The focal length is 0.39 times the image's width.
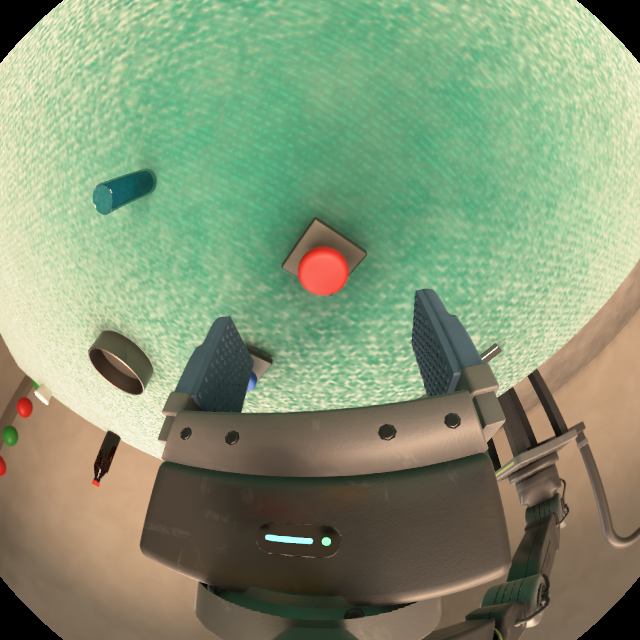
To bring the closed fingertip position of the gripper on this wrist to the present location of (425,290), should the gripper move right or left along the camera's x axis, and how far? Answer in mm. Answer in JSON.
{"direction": "right", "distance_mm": 47}

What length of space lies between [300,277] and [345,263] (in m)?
0.033

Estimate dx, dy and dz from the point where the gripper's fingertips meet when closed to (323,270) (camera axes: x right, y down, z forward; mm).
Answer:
(0, -40, 36)

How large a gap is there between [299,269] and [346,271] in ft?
0.107

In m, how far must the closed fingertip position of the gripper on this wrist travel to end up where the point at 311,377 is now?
0.186

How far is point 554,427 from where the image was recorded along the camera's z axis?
343 millimetres

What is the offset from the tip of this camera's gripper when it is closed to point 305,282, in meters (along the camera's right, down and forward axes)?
(-0.013, -0.032, 0.042)

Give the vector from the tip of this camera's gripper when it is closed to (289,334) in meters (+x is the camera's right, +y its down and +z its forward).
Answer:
(-0.035, 0.010, 0.127)

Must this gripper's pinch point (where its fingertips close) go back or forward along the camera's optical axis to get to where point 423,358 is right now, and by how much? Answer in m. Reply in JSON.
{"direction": "back", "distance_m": 0.022}

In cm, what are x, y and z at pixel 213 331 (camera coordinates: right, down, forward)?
(-5.3, 0.6, 11.6)

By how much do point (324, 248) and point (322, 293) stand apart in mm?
33

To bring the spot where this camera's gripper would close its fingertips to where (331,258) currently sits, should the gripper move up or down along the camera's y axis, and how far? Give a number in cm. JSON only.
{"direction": "up", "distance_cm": 4.7}

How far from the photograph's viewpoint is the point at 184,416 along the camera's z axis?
0.232 ft

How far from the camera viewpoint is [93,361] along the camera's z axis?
0.270 meters

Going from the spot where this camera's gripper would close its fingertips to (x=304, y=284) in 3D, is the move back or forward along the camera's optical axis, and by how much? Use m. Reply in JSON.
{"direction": "forward", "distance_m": 0.044}

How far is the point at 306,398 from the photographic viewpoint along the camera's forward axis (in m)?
0.337

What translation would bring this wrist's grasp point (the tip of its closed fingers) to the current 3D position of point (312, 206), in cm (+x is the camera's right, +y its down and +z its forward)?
(-0.8, -9.1, 4.2)

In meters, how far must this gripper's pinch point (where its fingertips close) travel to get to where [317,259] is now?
0.055

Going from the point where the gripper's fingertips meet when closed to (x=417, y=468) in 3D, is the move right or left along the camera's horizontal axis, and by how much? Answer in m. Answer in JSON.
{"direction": "right", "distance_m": 0.020}

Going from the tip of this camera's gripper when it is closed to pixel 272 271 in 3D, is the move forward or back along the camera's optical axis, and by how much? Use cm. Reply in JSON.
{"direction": "forward", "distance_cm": 7.9}
